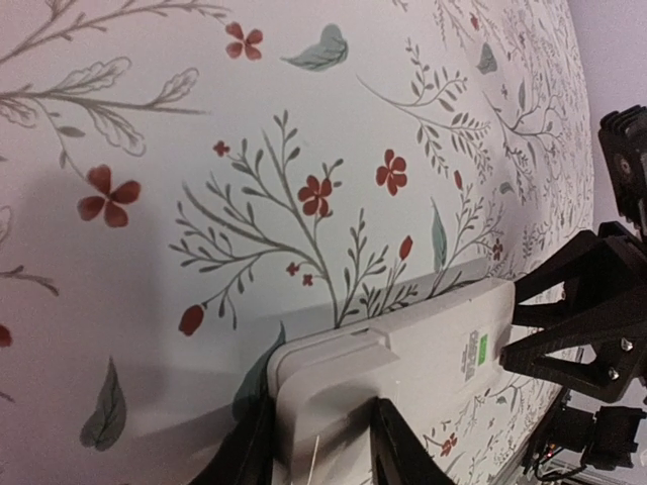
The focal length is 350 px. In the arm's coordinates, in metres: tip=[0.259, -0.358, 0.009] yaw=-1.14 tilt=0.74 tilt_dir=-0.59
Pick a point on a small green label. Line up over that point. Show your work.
Small green label: pixel (483, 338)
Where the gripper would land: (321, 415)
Gap right in the image ≈ 0.089 m
Gap up in the image ≈ 0.003 m
Image right, in the arm's axes = (cos(yaw), sin(yaw)) = (cos(-1.14), sin(-1.14)) = (0.418, -0.909)
Image up, in the arm's axes = (-sin(yaw), cos(yaw)) = (0.909, 0.418)
Move = gap right · image right + gap up · image up = 0.089 · (0.418, -0.909) + 0.003 · (0.909, 0.418) = (0.040, -0.080) m
New position = tip + move = (0.259, -0.358) + (0.040, -0.080) = (0.299, -0.438) m
Distance to move = √(0.040² + (-0.080)²) = 0.089 m
Already lined up (within 0.02 m)? 0.089 ≥ 0.02, so no
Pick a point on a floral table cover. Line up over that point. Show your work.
Floral table cover: pixel (237, 179)
Where the gripper would land: (321, 415)
Gap right in the image ≈ -0.018 m
Gap up in the image ≈ 0.068 m
Image right, in the arm's axes = (cos(yaw), sin(yaw)) = (cos(-1.14), sin(-1.14)) = (0.418, -0.909)
Image up, in the arm's axes = (-sin(yaw), cos(yaw)) = (0.909, 0.418)
Move = gap right · image right + gap up · image up = -0.018 · (0.418, -0.909) + 0.068 · (0.909, 0.418) = (0.054, 0.045) m
New position = tip + move = (0.259, -0.358) + (0.054, 0.045) = (0.313, -0.313) m
Distance to move = √(0.054² + 0.045²) = 0.070 m
Already lined up (within 0.02 m)? 0.070 ≥ 0.02, so no
